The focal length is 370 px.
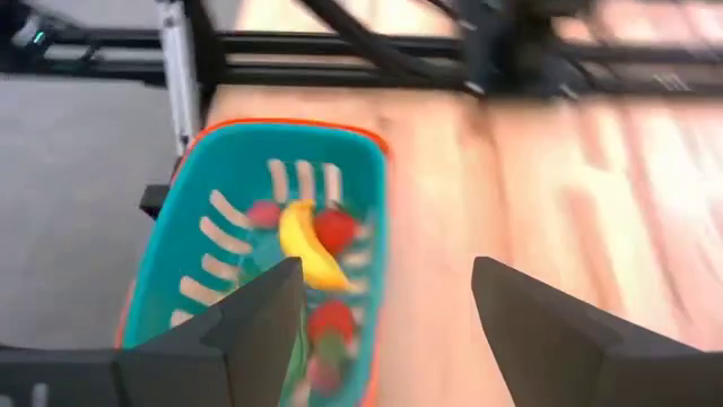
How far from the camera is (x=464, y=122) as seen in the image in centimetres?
41.4

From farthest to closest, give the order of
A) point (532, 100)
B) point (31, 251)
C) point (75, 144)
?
point (75, 144), point (31, 251), point (532, 100)

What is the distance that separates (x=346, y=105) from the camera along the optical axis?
1.405ft

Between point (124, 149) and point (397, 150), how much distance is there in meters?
1.256

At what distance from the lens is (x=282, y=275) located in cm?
9.0

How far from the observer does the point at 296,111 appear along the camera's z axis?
42.6 cm

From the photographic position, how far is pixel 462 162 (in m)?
0.391

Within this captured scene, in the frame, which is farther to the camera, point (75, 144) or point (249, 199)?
point (75, 144)

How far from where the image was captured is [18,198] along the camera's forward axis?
1.205 meters

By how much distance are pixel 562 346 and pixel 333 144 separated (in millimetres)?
261

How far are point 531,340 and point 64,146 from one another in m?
1.657

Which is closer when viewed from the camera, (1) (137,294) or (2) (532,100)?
(1) (137,294)

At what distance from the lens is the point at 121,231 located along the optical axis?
44.99 inches

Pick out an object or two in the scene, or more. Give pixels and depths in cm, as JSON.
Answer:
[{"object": "yellow banana", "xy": [305, 248], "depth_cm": 31.0}]

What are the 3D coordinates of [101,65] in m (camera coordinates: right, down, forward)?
(-0.316, -0.172, 0.444)

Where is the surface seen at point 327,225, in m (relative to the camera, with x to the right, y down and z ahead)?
(-0.028, 0.018, 0.327)

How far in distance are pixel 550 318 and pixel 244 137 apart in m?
0.279

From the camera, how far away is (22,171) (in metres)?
1.254
